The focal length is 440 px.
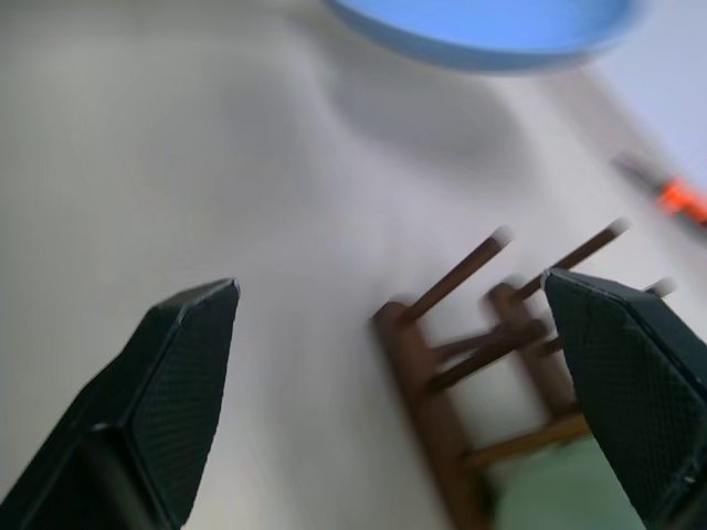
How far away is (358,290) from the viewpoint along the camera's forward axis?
0.24m

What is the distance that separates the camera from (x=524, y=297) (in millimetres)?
275

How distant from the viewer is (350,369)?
0.704ft

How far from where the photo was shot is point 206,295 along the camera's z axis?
0.08m

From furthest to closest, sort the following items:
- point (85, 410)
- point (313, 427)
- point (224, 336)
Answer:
point (313, 427)
point (224, 336)
point (85, 410)

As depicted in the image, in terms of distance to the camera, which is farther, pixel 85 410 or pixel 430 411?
pixel 430 411

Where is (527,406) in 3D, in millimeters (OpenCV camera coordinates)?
(106, 84, 254)

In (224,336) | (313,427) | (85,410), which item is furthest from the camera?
(313,427)

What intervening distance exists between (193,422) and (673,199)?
57.3 cm

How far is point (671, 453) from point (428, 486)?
0.517 ft

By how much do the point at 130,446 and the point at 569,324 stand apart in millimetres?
84

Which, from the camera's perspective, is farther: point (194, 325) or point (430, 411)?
point (430, 411)

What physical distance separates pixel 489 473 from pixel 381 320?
0.290 ft

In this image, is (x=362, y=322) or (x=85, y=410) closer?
(x=85, y=410)

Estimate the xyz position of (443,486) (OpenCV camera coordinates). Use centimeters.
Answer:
(4.4, 10.3, 20.0)

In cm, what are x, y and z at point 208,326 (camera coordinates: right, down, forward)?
(-2.6, 1.2, 8.2)

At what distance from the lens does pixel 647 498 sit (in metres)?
0.07

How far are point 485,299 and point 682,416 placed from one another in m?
0.22

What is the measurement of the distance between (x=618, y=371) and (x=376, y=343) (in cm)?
16.0

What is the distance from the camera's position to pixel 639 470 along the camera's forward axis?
7.0cm

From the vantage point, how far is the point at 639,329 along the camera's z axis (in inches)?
2.72

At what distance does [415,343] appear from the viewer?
0.734ft

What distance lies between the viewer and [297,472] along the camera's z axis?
177 mm
